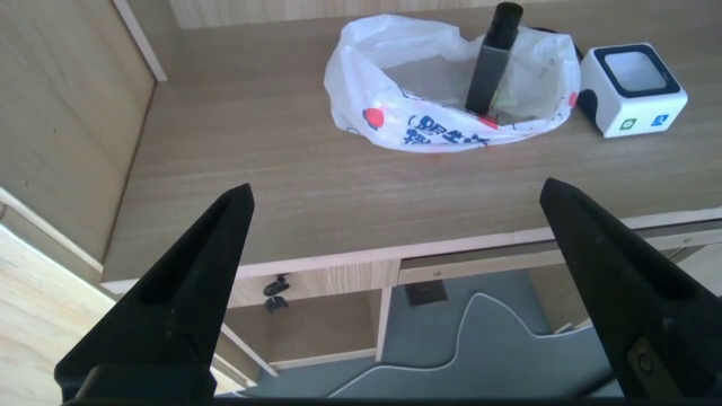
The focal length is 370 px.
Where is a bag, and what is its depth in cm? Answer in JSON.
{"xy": [399, 69], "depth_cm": 53.3}
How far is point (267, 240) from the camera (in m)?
0.399
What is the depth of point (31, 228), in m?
0.310
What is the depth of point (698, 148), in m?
0.488
